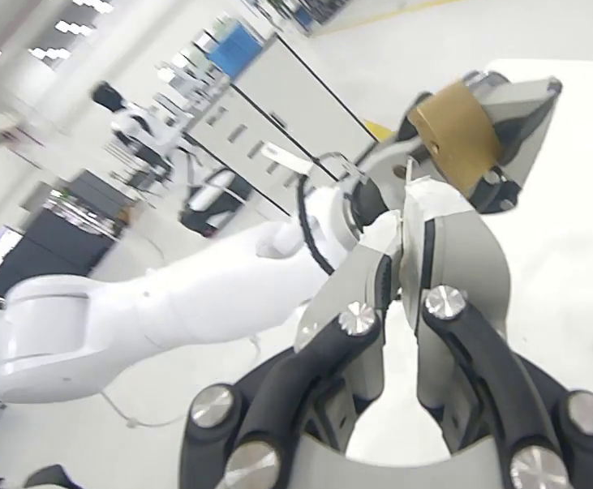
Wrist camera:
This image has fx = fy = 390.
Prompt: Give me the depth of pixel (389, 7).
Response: Looks like 453.8cm.

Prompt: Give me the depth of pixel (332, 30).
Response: Looks like 580.7cm.

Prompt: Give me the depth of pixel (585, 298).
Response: Looks like 30.7cm.

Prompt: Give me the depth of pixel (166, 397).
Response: Looks like 262.4cm.

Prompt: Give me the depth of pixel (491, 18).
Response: Looks like 241.7cm.

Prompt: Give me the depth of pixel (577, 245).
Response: Looks like 33.7cm.

